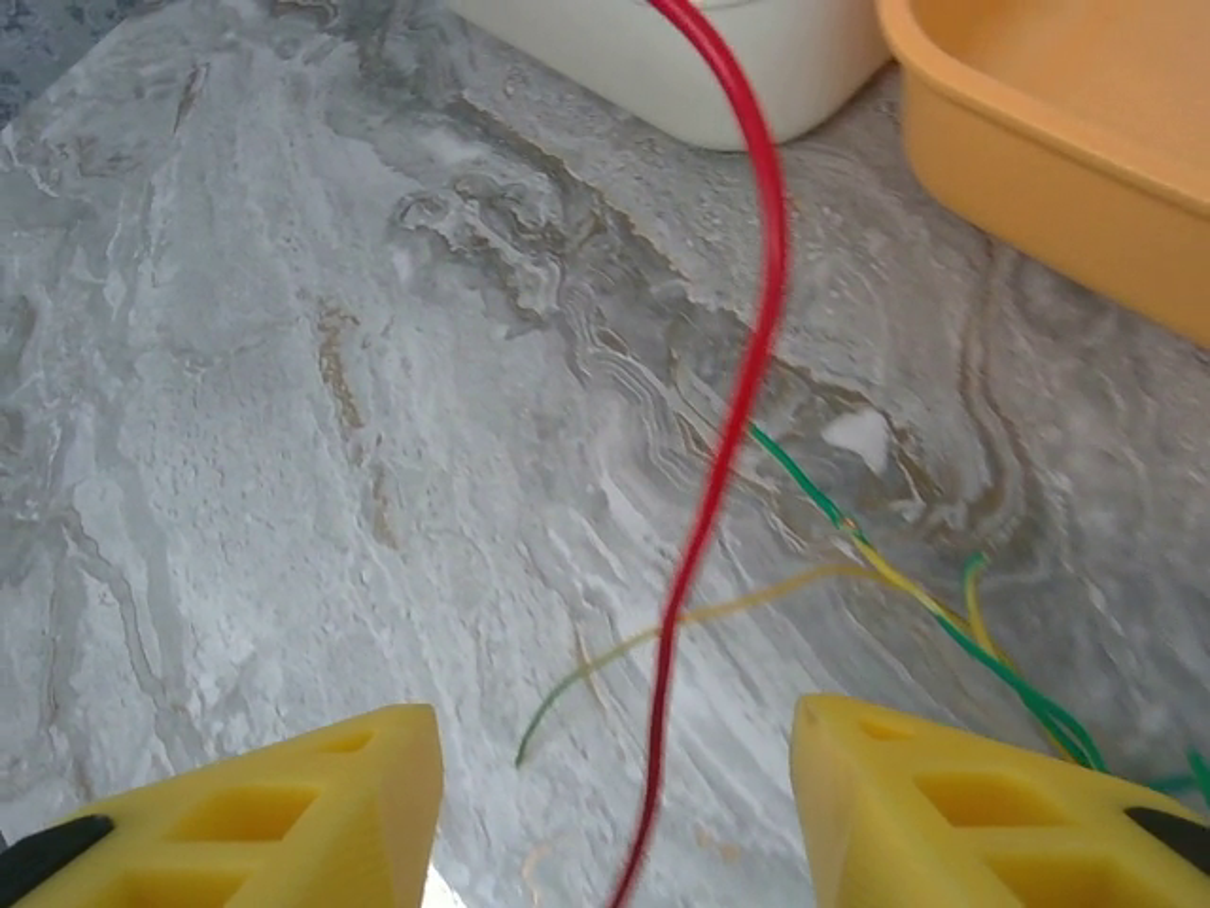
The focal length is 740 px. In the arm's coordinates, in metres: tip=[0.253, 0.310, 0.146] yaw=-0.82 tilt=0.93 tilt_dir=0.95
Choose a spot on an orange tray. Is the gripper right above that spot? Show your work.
Orange tray: pixel (1055, 114)
Spot straight below the gripper: (736, 779)
Error right in the image ≈ 0.100 m
Error up in the image ≈ 0.141 m
Image right, in the arm's axes = (cos(yaw), sin(yaw)) = (cos(-0.82), sin(-0.82)) = (0.682, -0.731)
Image up, in the arm's axes = (-sin(yaw), cos(yaw)) = (0.731, 0.682)
Move = error right × image right + error up × image up = 0.100 × (0.682, -0.731) + 0.141 × (0.731, 0.682) = (0.171, 0.023) m
Target = tip + move = (0.253, 0.310) + (0.171, 0.023) = (0.424, 0.333) m
Distance to move = √(0.171² + 0.023²) = 0.173 m
Lined up (within 0.02 m)? 0.173 ≥ 0.02, so no
